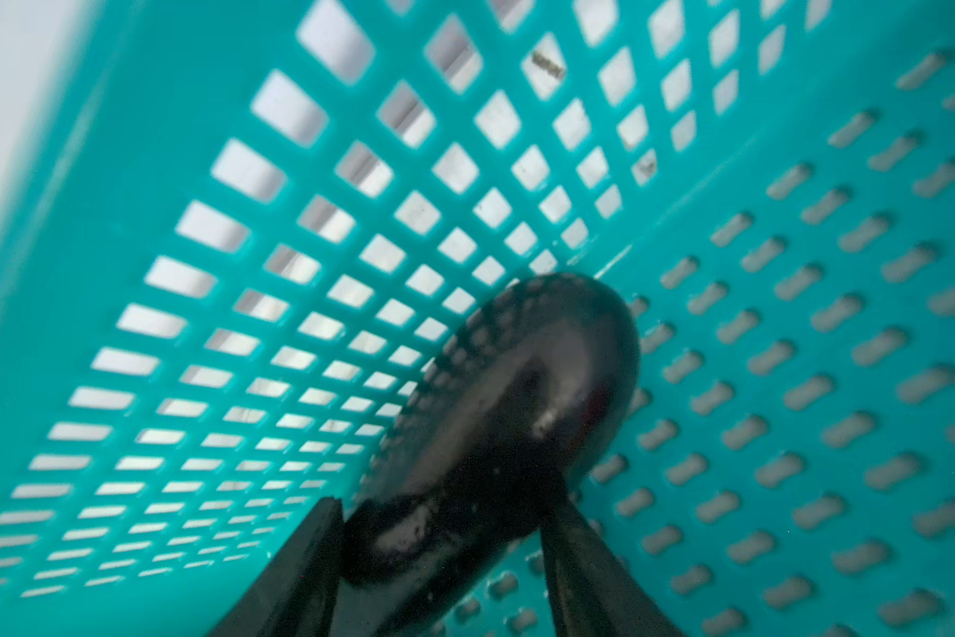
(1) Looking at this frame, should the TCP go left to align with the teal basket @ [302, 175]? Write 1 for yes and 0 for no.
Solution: 1
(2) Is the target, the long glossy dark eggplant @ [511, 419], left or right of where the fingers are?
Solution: right
